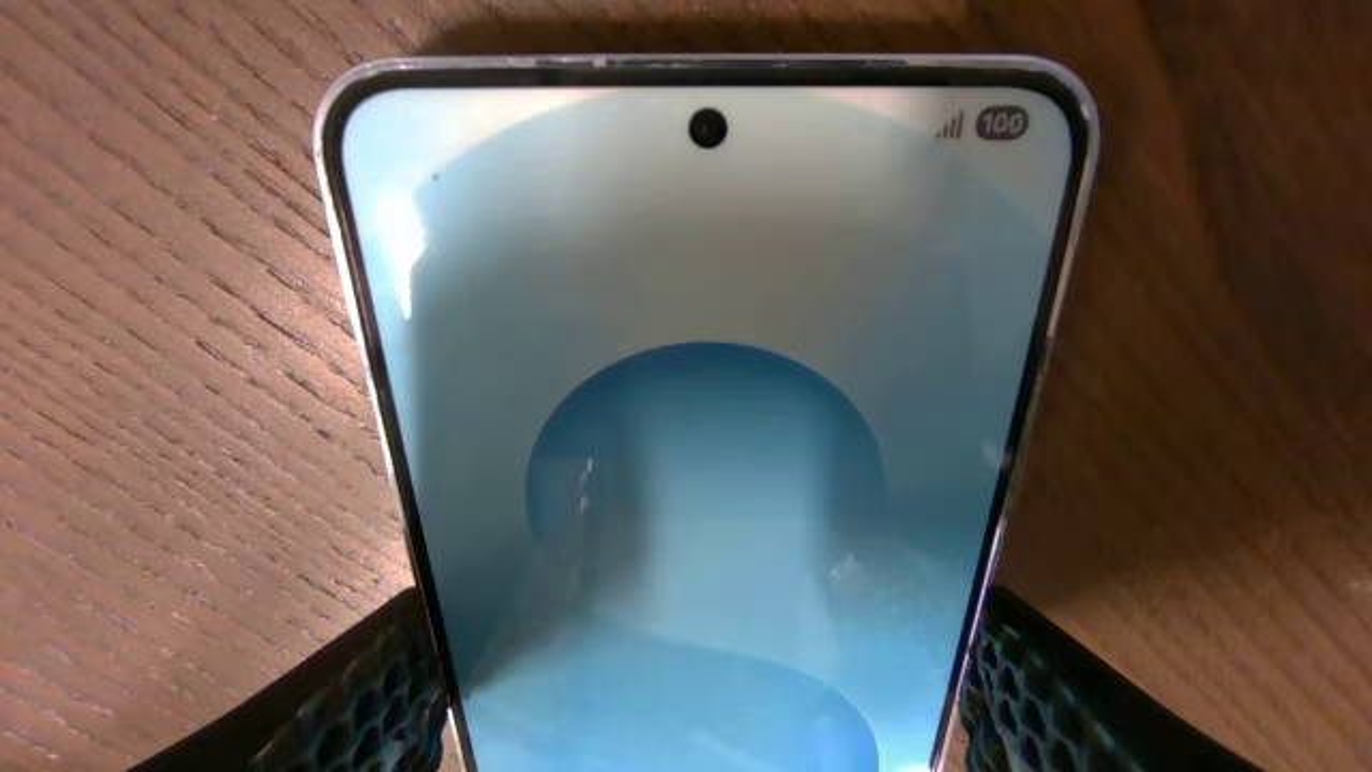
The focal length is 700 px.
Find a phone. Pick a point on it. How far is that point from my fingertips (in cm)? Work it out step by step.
Where the fingertips would meet: pixel (684, 633), depth: about 9.5 cm
Phone: pixel (702, 264), depth: about 6.8 cm
Forward = object depth - fingertip depth = 6.8 - 9.5 = -2.7 cm
Right of the fingertips: about 0.2 cm
Down from the fingertips: about -4.6 cm
Straight-line distance = sqrt(forward^2 + right^2 + down^2) = sqrt((-2.7)^2 + 0.2^2 + (-4.6)^2) = 5.3 cm
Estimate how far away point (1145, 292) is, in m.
0.076
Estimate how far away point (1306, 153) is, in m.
0.069
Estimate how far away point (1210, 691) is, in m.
0.103
